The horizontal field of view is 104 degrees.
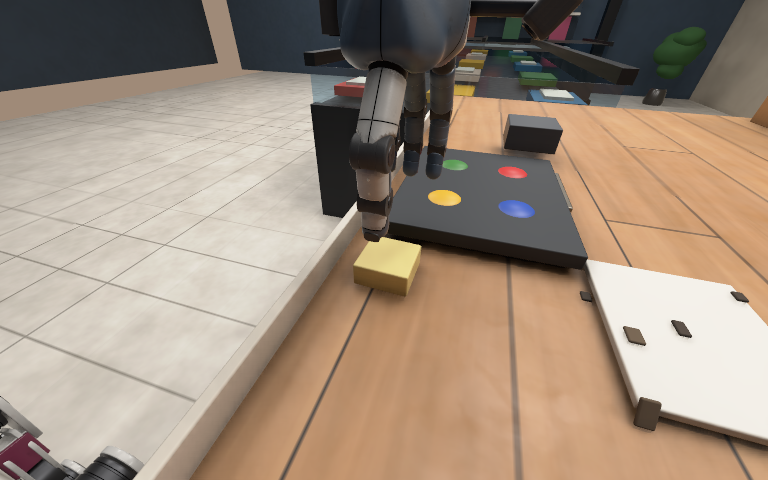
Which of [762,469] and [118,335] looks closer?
[762,469]

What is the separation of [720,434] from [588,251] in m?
0.194

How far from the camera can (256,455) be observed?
18.0 cm

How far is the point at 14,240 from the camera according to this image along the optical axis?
1740mm

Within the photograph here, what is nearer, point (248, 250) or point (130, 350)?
point (130, 350)

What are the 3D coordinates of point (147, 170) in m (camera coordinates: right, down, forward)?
(-2.036, -0.598, 2.577)

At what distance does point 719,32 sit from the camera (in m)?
5.143

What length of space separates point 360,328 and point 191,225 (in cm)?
204.6

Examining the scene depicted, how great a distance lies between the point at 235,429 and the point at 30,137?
16.189 ft

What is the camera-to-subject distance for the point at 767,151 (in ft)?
2.167

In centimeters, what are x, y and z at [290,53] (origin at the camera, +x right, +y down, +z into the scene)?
(-232.1, -462.9, 743.0)

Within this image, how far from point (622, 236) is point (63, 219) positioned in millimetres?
2833

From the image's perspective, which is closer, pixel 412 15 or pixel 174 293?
pixel 412 15

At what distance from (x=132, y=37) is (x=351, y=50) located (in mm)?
9843

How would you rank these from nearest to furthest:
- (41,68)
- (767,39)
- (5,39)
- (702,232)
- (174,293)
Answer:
(702,232) < (174,293) < (767,39) < (5,39) < (41,68)

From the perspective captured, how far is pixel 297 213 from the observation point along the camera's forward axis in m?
2.047

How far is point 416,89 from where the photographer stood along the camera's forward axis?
236 mm

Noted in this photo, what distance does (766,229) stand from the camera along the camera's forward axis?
1.306 ft

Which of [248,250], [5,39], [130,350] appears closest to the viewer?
[130,350]

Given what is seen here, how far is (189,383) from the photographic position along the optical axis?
1076 millimetres

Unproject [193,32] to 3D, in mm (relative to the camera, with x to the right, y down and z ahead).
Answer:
(-5191, -5655, 8157)

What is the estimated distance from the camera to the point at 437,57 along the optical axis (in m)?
0.162

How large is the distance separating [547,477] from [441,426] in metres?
0.063
